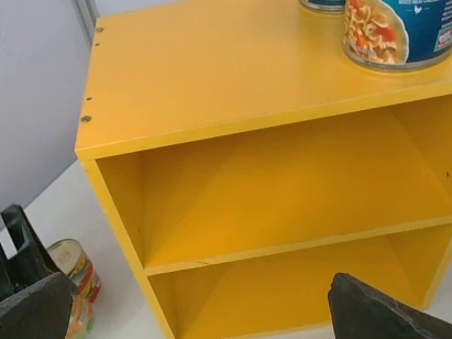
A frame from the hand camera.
Is the blue can located at (405, 12) less than 30 cm from the gripper's fingertips? Reply YES or NO.
YES
